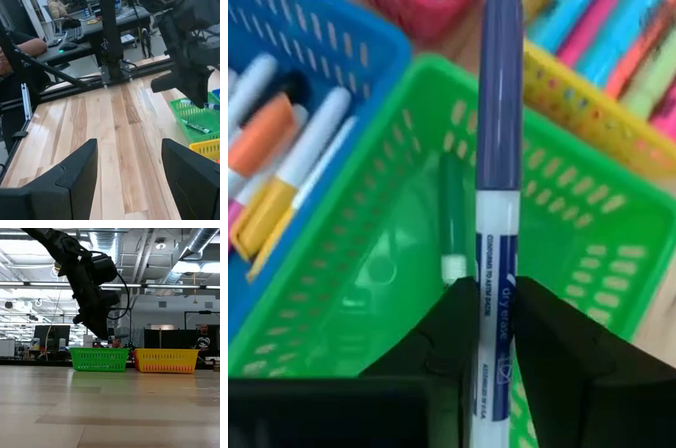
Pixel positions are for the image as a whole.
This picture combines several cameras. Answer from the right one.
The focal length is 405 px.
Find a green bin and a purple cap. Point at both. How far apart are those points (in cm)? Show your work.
Green bin: at (583, 236), depth ≈ 19.0 cm
Purple cap: at (498, 138), depth ≈ 9.9 cm
Difference in the image plane ≈ 5.5 cm
Depth difference = 19.0 - 9.9 = 9.1 cm
Straight-line distance = √(difference in the image plane² + depth difference²) = √(5.5² + 9.1²) = 10.6 cm
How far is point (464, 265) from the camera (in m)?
0.185
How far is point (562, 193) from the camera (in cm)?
17.2
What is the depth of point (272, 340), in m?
0.146
